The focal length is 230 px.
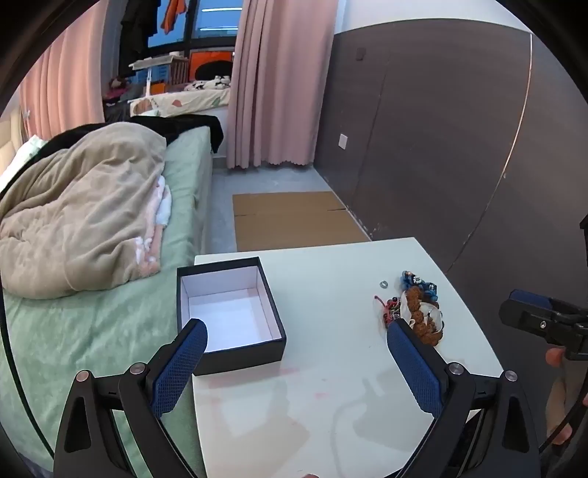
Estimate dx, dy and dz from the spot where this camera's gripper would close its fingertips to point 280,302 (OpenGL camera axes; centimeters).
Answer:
(-2.1, -2.9, -17.3)

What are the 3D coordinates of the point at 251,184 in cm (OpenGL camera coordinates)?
(-30.4, 48.4, -147.6)

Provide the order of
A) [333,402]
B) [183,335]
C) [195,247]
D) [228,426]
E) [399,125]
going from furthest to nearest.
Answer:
[399,125] > [195,247] > [333,402] > [228,426] > [183,335]

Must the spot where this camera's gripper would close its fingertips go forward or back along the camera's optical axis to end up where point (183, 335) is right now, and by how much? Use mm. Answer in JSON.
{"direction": "back", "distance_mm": 44}

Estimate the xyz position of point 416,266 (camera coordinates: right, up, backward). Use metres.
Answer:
(0.228, -0.020, -0.386)

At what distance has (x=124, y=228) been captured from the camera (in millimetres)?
318

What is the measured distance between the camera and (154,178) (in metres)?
0.460

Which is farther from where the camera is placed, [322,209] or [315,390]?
[322,209]

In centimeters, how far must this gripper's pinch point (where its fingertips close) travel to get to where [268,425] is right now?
15.1

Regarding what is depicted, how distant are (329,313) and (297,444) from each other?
0.177 metres

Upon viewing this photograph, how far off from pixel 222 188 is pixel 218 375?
1379mm

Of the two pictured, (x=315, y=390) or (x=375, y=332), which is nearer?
(x=315, y=390)

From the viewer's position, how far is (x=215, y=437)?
163 millimetres

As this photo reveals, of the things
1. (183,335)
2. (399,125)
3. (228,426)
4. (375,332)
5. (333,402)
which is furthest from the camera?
(399,125)

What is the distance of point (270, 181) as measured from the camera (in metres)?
1.538

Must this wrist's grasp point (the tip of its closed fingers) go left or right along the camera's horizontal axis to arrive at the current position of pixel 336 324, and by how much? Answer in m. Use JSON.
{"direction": "right", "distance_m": 0.054}

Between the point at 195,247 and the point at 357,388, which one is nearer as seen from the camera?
the point at 357,388

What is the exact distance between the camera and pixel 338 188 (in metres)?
1.452

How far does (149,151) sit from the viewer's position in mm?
484

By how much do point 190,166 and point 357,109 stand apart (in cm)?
99.7

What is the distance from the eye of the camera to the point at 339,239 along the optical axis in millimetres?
1138

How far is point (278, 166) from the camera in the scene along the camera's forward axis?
5.751 feet

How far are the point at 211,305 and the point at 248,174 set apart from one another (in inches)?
58.83

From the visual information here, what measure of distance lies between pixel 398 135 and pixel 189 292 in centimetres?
101.5

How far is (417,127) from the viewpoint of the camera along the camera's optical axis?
72.1cm

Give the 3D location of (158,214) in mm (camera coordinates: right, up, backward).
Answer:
(-281, 84, -397)

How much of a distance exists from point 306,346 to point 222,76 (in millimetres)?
1775
